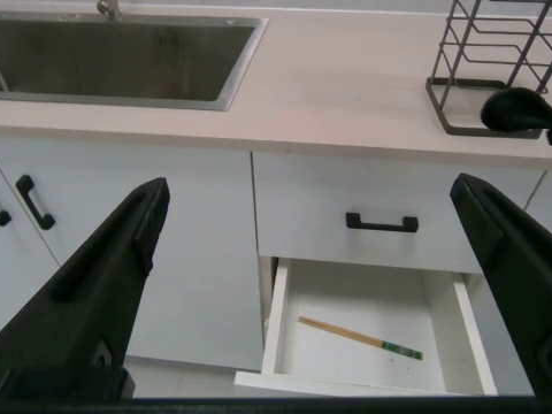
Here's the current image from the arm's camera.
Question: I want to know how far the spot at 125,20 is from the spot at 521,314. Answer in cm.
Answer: about 93.9 cm

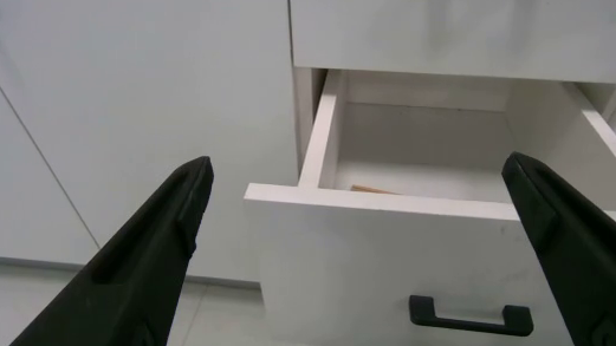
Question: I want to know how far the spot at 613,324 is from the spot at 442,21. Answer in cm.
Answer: about 36.3 cm

